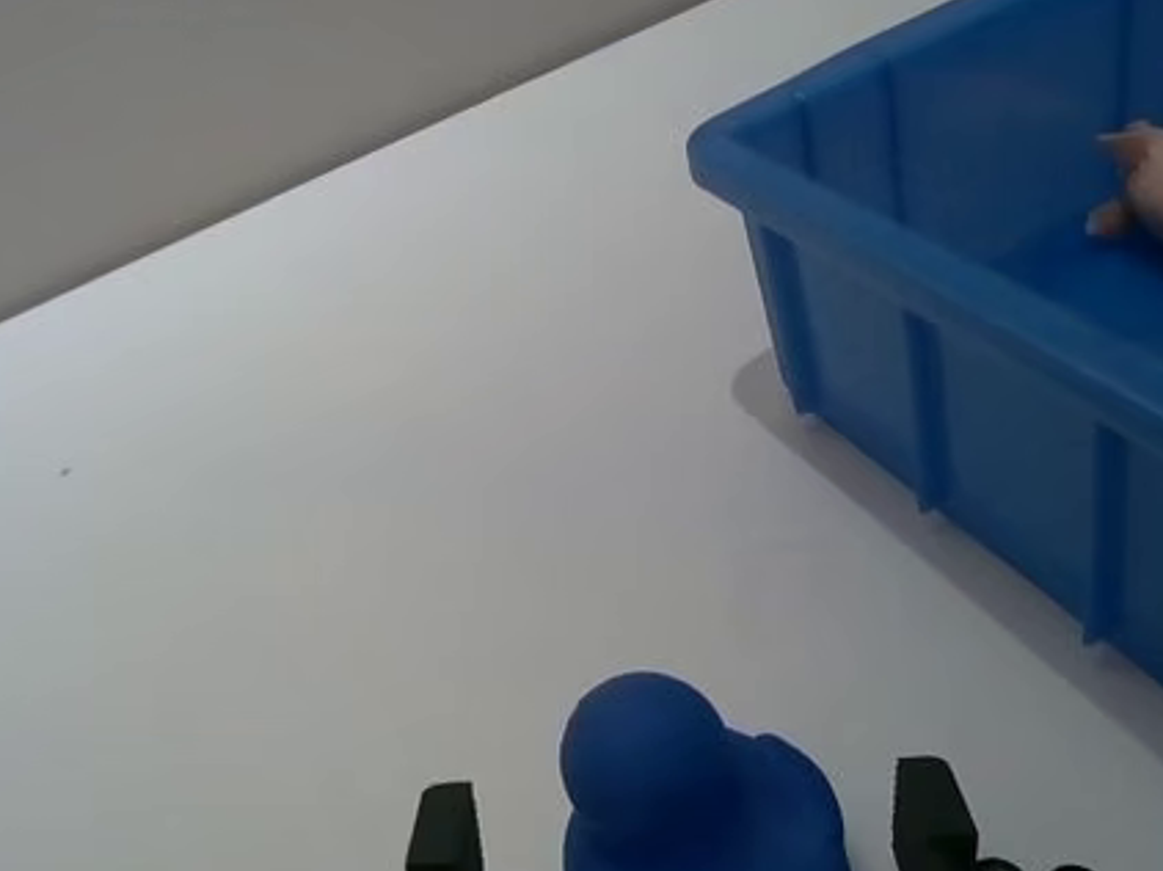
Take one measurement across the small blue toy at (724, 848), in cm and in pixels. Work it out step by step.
Real size ≈ 4.0 cm
Edges: (563, 848), (844, 848)
Size in the image = 844 - 563 = 281 px
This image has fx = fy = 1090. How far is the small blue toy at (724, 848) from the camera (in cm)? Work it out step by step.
Depth = focal length × real size / size in the image = 1090 × 4.0 / 281 = 15.5 cm
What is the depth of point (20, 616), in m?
0.272
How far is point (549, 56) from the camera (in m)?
0.491
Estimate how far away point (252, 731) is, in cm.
22.4
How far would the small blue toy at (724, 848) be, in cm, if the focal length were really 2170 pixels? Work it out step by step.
Depth = focal length × real size / size in the image = 2170 × 4.0 / 281 = 30.9 cm
